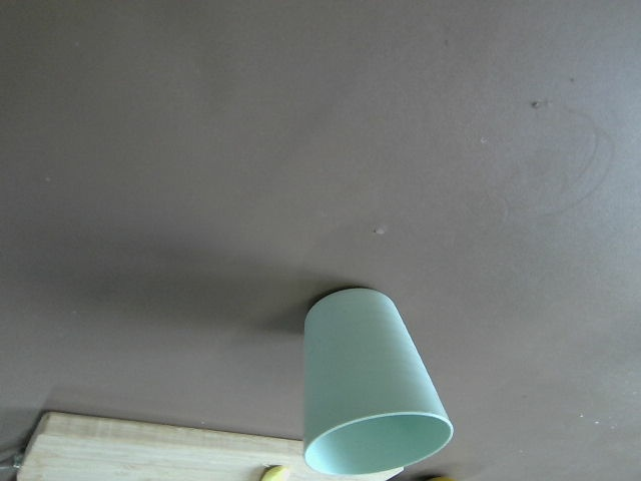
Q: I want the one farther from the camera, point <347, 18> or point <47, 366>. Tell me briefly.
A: Point <47, 366>, by depth.
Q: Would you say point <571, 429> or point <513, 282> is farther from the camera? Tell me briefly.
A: It's point <571, 429>.
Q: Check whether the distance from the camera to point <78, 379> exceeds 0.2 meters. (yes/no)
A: yes
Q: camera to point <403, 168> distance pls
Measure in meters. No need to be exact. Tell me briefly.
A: The depth is 0.22 meters.
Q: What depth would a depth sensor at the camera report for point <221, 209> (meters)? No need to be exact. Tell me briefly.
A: Close to 0.22 meters.
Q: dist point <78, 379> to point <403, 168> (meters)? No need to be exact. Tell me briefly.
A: About 0.25 meters, straight-line.
